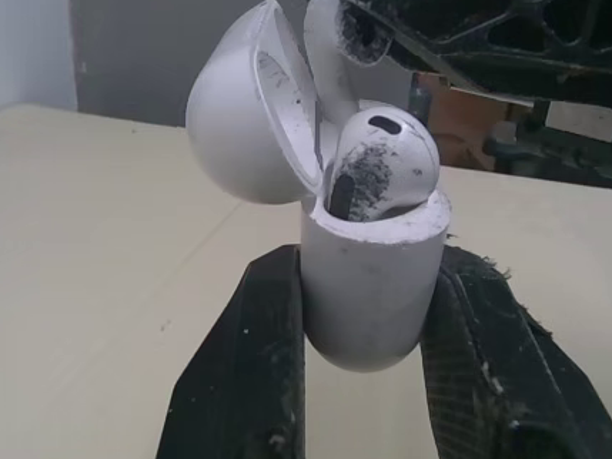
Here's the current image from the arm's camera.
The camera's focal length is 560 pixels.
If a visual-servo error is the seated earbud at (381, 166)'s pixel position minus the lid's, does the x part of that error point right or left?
Right
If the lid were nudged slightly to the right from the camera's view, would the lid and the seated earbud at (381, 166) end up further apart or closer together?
Closer together
